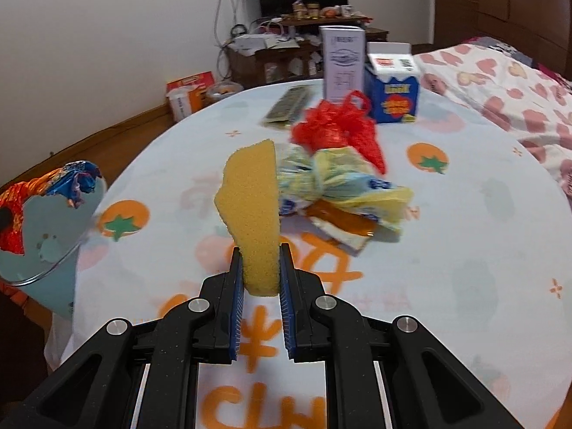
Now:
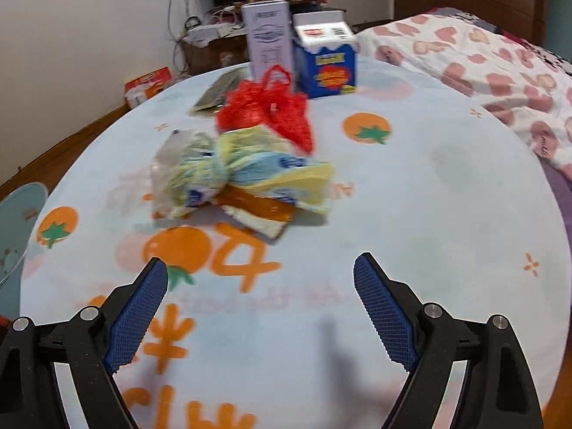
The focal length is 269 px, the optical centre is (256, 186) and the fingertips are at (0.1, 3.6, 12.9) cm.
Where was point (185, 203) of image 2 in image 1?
[278, 211]
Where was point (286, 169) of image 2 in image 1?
[373, 190]
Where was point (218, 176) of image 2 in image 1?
[316, 190]
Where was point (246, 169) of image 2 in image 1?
[339, 186]
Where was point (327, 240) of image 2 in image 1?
[400, 256]
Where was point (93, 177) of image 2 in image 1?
[162, 175]
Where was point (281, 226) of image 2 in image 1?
[364, 240]
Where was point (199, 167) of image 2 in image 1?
[295, 179]
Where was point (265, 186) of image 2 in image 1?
[354, 203]
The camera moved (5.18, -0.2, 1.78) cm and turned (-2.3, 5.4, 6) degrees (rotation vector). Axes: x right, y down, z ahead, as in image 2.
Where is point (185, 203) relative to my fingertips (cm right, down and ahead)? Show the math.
Same point in image 1: (278, 211)
Lens distortion: small
Corrected for the turn = (278, 211) rotated by (2.3, -5.4, -6) degrees = (255, 199)
Shift in x = 255 - 185 = 70 px
Pixels from centre = 255 - 256 = -1 px
Depth = (focal length * move right - pixels from centre * move ahead) / shift = (269 * 5.18 - (-1) * 1.78) / 70 = (1393.42 - (-1.78)) / 70 = 1395.2 / 70 = 19.9 cm
Right of the camera ~ -5.4 cm
Down from the camera ~ 1.3 cm
Offset = (right, down, depth) - fingertips = (-5.4, 1.3, 19.9) - (0.1, 3.6, 12.9) = (-5.5, -2.3, 7.0) cm
Is that point where the fingertips would close? no
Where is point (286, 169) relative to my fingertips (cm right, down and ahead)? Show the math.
Same point in image 1: (373, 190)
Lens distortion: too large to triangulate
Depth by eye ~ 18.8 cm
Right of the camera = (x - centre x) * depth / focal length = (286 - 256) * 18.8 / 269 = 2.1 cm
Down from the camera = (y - centre y) * depth / focal length = (169 - 186) * 18.8 / 269 = -1.2 cm
Offset = (right, down, depth) - fingertips = (2.1, -1.2, 18.8) - (0.1, 3.6, 12.9) = (2.0, -4.8, 5.9) cm
Is that point where the fingertips would close? no
